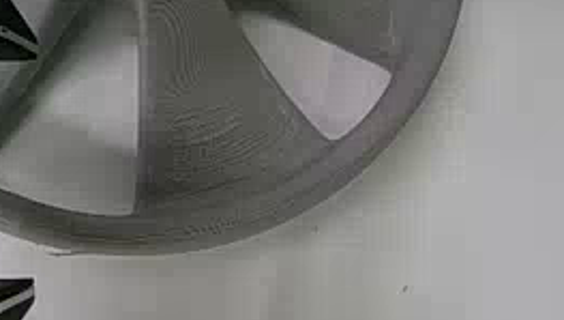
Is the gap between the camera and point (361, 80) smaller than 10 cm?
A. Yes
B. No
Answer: B
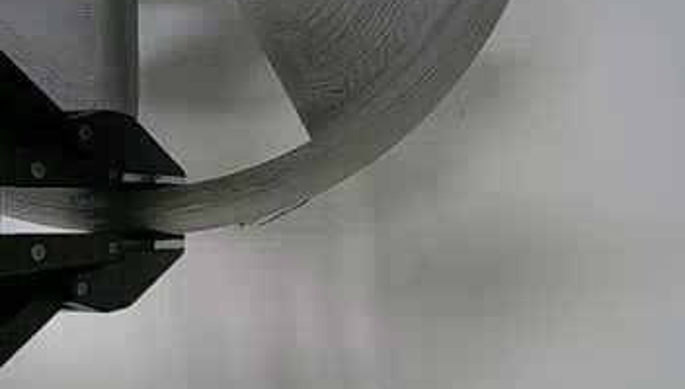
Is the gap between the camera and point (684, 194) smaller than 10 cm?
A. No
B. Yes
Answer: A
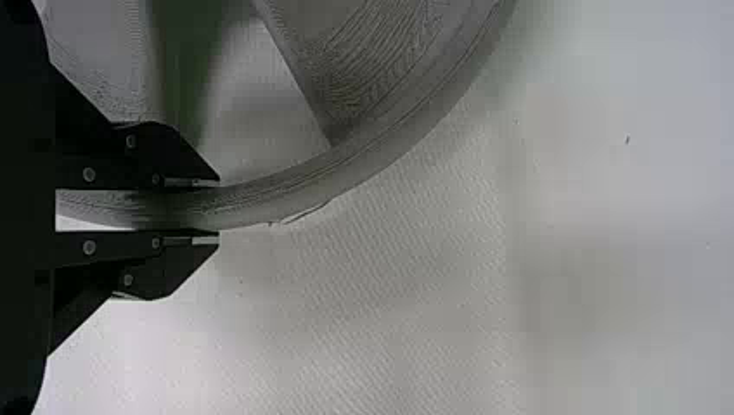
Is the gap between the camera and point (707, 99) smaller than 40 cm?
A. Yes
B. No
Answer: A
